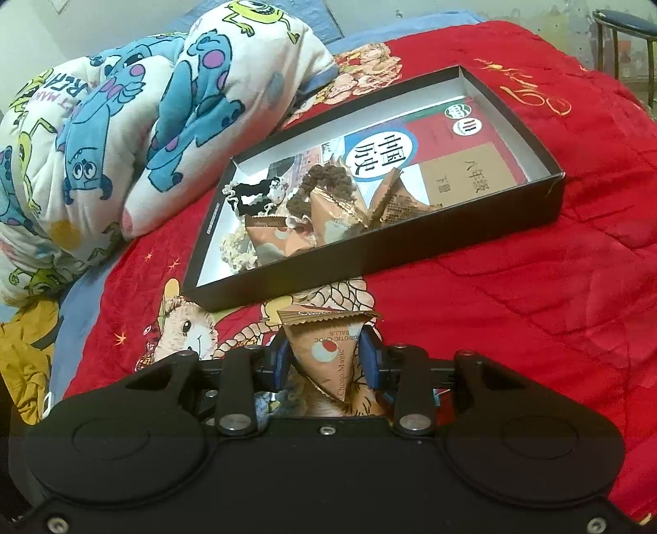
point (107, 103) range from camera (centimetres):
37.6
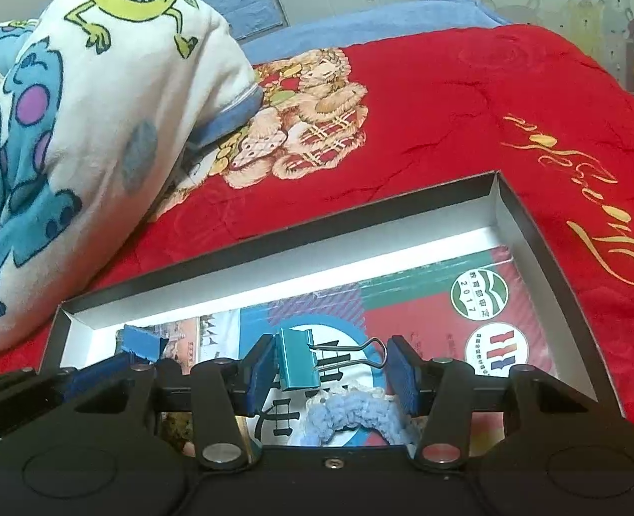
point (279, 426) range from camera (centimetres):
16.9
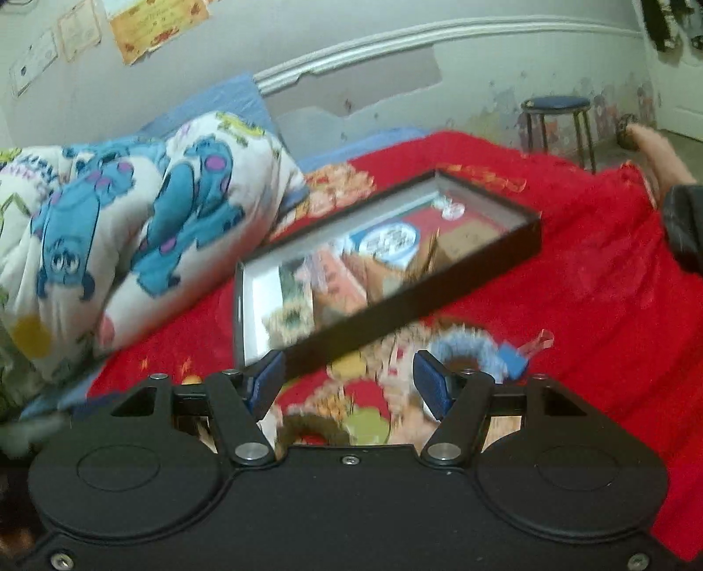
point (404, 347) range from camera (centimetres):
26.8
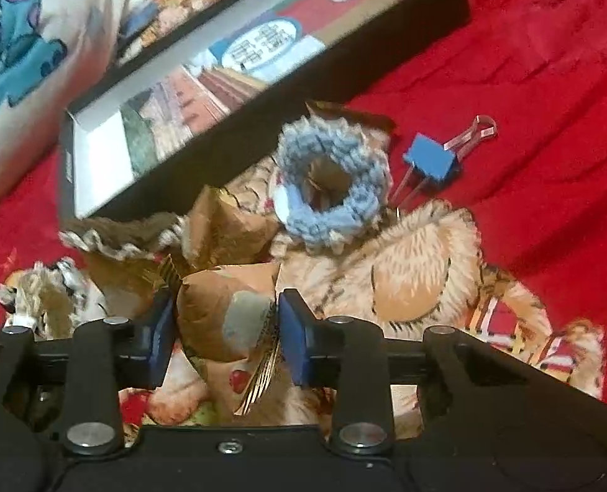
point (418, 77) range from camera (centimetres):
27.2
